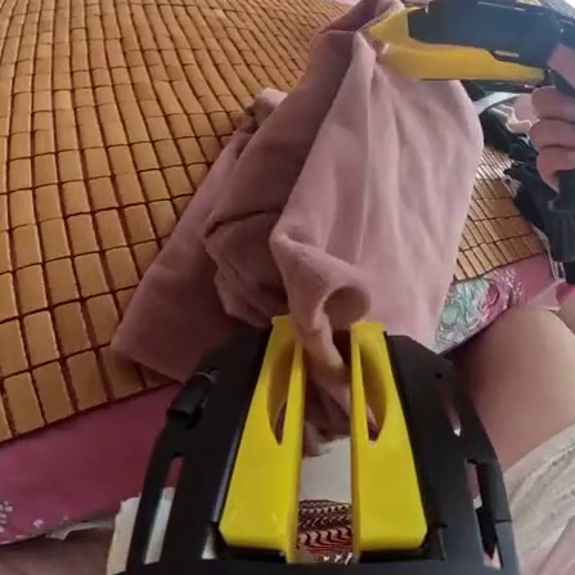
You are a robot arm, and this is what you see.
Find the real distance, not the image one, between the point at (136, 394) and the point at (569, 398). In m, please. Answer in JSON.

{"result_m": 0.472}

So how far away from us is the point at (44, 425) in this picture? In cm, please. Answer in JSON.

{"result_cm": 22.9}

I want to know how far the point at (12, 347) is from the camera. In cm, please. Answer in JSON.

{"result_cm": 24.5}

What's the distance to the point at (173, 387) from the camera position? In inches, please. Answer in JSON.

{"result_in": 10.9}

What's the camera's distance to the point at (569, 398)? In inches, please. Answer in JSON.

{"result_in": 13.5}

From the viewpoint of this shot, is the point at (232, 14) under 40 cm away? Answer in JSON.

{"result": false}

